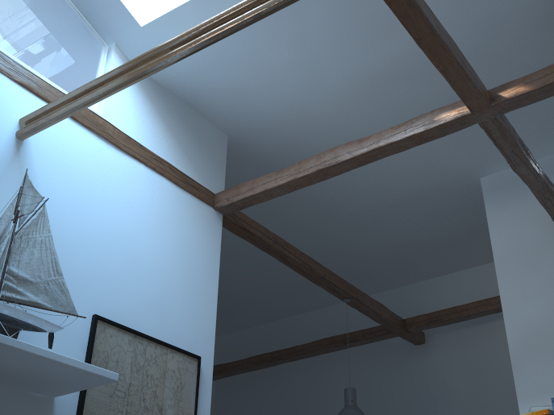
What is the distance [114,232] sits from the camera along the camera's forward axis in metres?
4.51

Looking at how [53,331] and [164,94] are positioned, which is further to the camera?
[164,94]

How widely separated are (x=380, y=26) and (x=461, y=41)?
1.97 ft

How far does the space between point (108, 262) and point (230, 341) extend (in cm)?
551

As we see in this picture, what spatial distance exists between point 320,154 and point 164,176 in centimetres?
111

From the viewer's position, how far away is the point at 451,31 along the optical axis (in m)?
4.79

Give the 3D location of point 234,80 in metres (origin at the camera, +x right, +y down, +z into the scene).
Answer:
(-0.31, -0.94, 5.29)

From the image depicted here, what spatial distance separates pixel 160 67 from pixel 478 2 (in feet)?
7.36

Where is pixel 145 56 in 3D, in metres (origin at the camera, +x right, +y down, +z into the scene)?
(-0.66, -0.77, 3.64)

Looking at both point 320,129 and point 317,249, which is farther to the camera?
point 317,249

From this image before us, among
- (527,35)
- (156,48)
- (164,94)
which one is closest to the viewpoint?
(156,48)

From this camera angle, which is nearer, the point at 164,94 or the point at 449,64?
the point at 449,64

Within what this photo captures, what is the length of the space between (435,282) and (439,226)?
1248mm

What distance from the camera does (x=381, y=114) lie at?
18.4ft

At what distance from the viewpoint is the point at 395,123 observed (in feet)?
18.7

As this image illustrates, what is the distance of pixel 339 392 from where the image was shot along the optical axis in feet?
27.4

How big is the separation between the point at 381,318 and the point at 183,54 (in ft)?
14.8

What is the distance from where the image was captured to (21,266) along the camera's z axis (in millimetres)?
3630

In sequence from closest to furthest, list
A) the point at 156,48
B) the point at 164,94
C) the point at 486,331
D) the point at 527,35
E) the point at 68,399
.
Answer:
the point at 156,48, the point at 68,399, the point at 527,35, the point at 164,94, the point at 486,331

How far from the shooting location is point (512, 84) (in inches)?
168

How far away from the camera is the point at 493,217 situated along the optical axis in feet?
20.1

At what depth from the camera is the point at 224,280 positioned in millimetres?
8297

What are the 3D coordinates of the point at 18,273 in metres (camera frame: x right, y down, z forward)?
(-1.26, 0.32, 3.60)
